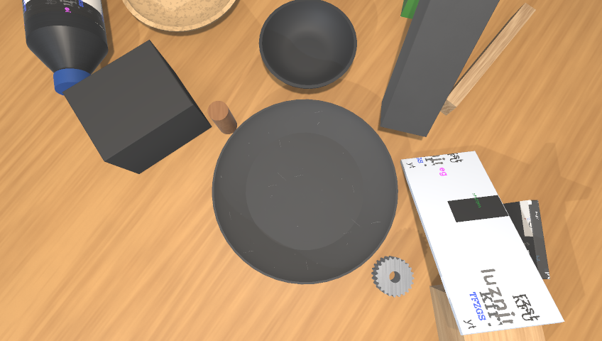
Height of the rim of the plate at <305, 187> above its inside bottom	17 mm
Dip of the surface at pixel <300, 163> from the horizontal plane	0°
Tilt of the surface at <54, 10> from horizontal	17°
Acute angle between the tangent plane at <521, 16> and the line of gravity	90°
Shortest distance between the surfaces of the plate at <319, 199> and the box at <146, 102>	27 mm
